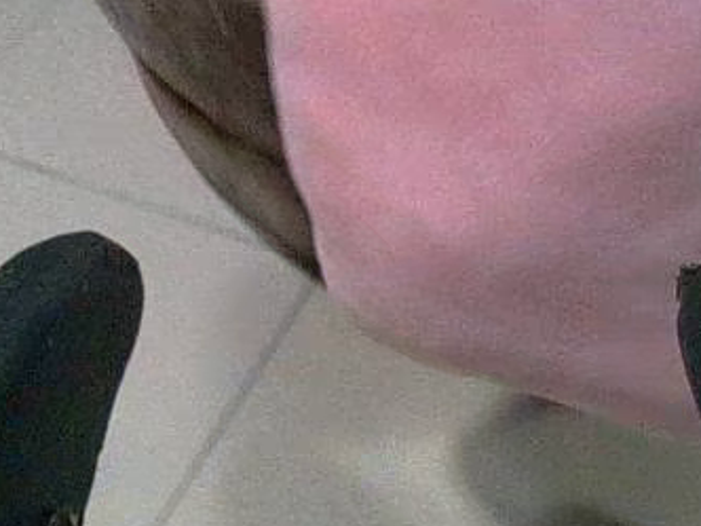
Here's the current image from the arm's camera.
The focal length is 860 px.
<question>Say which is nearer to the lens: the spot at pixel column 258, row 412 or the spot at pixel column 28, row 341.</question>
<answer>The spot at pixel column 28, row 341.</answer>
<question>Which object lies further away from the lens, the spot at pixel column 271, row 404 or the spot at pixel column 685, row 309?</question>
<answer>The spot at pixel column 271, row 404.</answer>
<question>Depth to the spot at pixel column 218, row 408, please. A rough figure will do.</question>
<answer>721 mm.</answer>
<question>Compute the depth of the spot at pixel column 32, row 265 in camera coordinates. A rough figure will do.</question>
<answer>85 mm.</answer>
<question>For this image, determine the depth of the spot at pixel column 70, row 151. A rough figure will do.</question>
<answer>930 mm.</answer>
